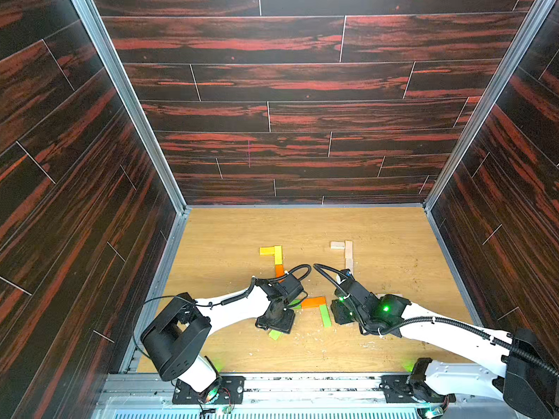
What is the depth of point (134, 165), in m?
0.912
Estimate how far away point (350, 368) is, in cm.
79.3
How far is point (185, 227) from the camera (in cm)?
116.2
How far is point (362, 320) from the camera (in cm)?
61.0
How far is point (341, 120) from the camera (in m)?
0.911
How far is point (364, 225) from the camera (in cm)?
114.6
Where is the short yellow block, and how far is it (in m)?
(265, 251), 1.035 m
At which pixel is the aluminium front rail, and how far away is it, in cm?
(268, 396), 74.0 cm
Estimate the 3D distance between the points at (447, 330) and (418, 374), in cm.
25.3
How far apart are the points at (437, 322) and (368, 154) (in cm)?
70.3
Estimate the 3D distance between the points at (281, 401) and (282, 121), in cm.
89.2
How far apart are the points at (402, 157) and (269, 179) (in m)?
0.558
